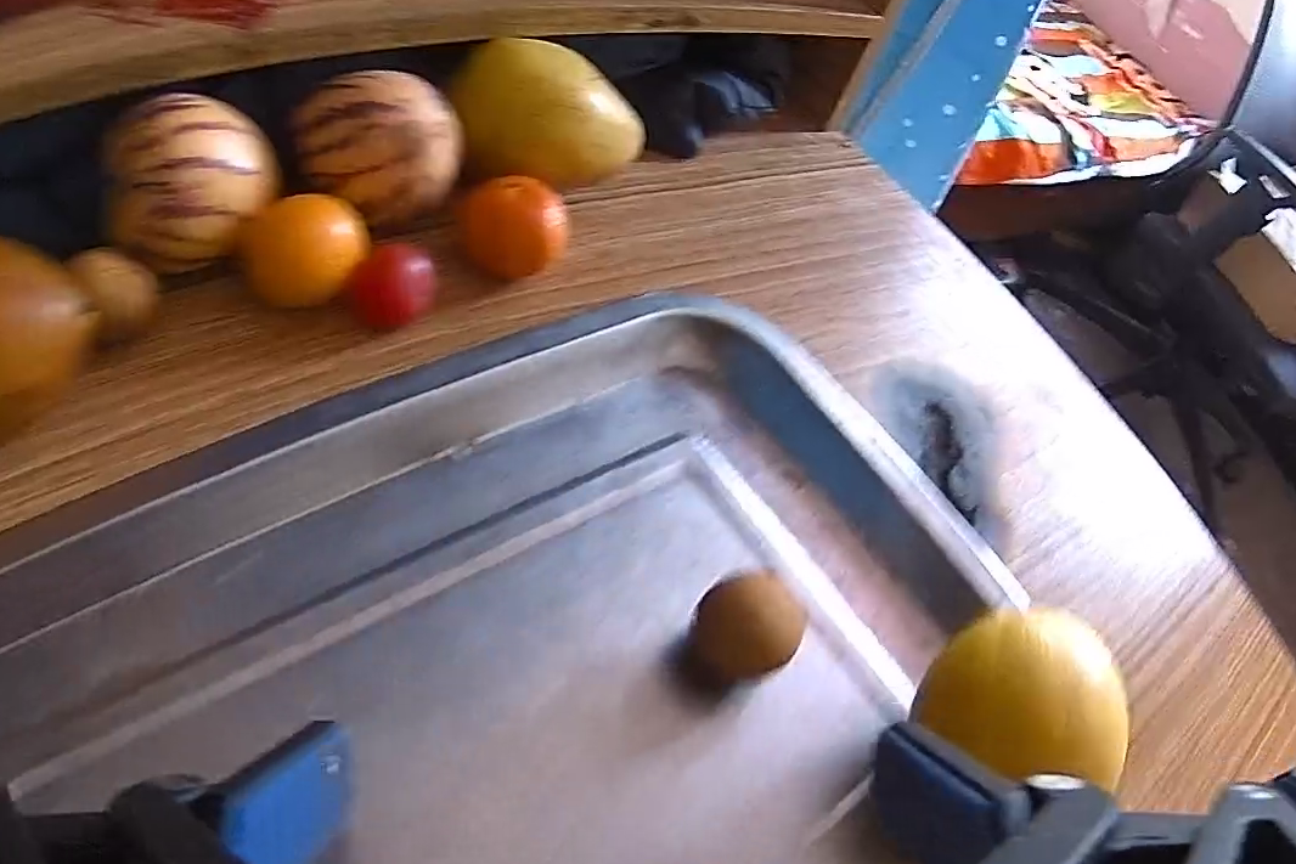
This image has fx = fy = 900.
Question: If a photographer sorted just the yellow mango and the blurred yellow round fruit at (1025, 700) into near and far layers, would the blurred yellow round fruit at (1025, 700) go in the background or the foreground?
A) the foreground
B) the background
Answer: A

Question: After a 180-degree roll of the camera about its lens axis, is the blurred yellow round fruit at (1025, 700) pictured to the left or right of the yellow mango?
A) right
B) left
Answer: B

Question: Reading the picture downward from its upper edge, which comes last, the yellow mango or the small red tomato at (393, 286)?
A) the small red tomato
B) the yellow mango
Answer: A

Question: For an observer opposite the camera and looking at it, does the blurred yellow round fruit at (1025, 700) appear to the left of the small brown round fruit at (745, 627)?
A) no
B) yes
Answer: B

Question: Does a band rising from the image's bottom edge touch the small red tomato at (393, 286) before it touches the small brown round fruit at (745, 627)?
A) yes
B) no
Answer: B

